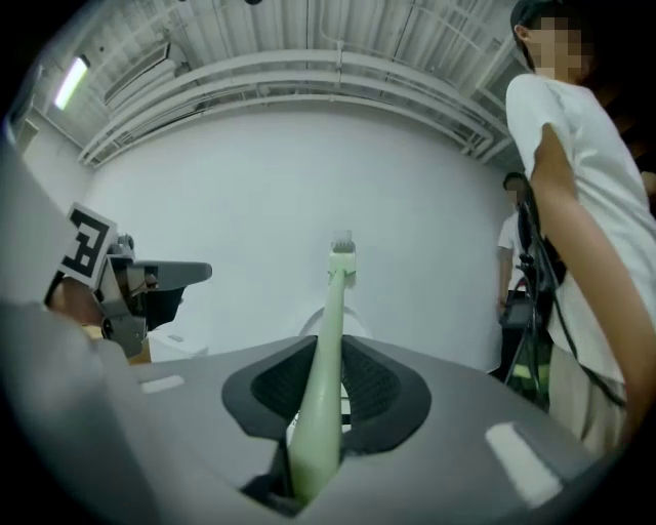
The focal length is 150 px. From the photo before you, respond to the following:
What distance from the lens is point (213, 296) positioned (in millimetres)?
728

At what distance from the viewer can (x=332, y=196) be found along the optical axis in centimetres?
87.7

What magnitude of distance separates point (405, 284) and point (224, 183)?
51.01 inches

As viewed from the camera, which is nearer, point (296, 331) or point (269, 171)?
point (296, 331)

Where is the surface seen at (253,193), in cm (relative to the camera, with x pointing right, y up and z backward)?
(-47.5, 40.9, -84.4)

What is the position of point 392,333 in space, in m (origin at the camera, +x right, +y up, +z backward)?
(0.330, -0.402, -0.766)

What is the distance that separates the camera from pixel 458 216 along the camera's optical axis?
94.6cm

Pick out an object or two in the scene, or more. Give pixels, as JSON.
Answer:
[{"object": "green handle", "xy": [323, 391]}]

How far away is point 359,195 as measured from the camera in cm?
89.3

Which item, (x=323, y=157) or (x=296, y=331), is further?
(x=323, y=157)

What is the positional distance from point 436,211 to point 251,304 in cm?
129.1

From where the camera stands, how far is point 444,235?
2.965 feet

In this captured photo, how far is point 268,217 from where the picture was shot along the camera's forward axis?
82.5 cm

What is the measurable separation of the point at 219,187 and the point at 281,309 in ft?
2.887

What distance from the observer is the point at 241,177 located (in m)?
0.856

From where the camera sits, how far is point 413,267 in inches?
33.19

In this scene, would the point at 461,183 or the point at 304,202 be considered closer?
the point at 304,202

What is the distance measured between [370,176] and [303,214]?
0.509m
